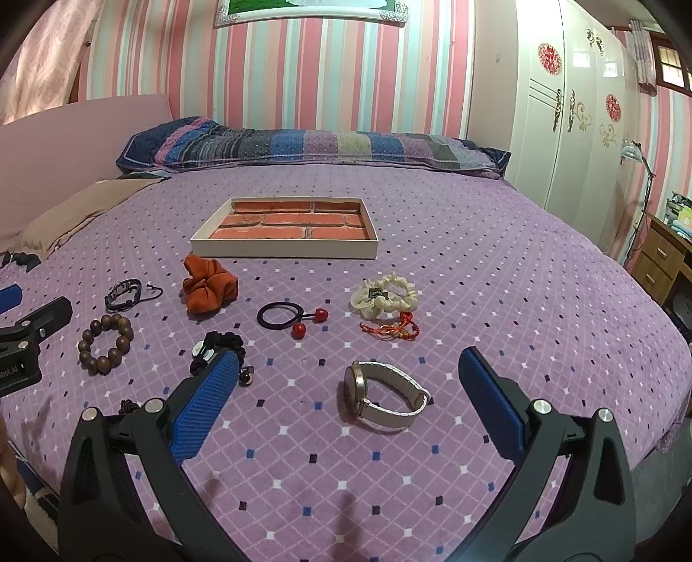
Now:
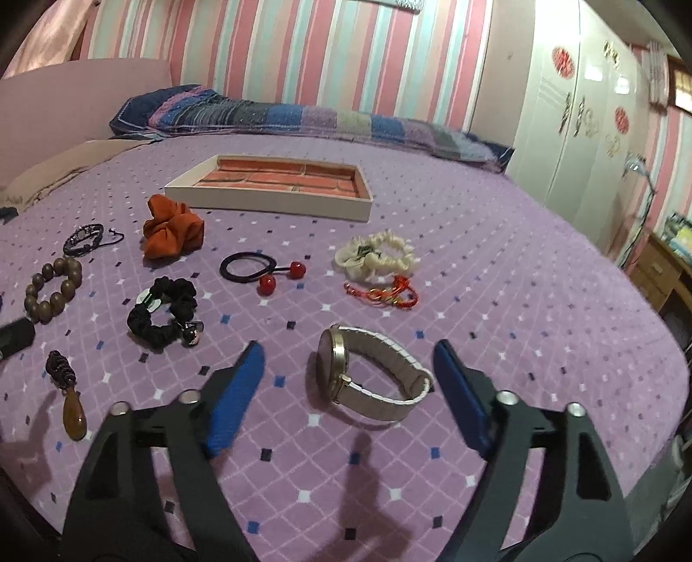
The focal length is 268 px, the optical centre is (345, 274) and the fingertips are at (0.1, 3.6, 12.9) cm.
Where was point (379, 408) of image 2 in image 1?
[391, 419]
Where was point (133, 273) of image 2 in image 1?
[181, 326]
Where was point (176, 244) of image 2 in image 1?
[216, 300]
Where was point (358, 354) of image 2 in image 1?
[375, 380]
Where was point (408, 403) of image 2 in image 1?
[411, 414]
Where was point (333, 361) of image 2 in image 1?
[356, 387]
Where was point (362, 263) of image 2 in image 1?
[373, 304]
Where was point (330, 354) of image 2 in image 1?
[353, 382]
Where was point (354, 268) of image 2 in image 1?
[366, 309]
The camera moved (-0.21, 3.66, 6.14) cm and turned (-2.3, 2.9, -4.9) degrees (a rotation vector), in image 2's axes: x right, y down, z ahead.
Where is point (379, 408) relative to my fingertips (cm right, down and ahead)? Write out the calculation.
Match in image 1: (391, 419)
Lens distortion: too large to triangulate
Estimated depth ≈ 14.1 cm
Right of the camera ≈ 2.0 cm
Down from the camera ≈ 7.8 cm
Offset = (right, down, depth) − fingertips = (2.0, 7.8, 14.1) − (0.1, 3.6, 12.9) = (1.9, 4.2, 1.2) cm
Between the fingers? no
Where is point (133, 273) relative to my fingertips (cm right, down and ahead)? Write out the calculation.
Match in image 1: (181, 326)
Lens distortion: too large to triangulate
Estimated depth ≈ 21.4 cm
Right of the camera ≈ -22.0 cm
Down from the camera ≈ -0.2 cm
Offset = (right, down, depth) − fingertips = (-22.0, -0.2, 21.4) − (0.1, 3.6, 12.9) = (-22.1, -3.8, 8.5) cm
Between the fingers? no
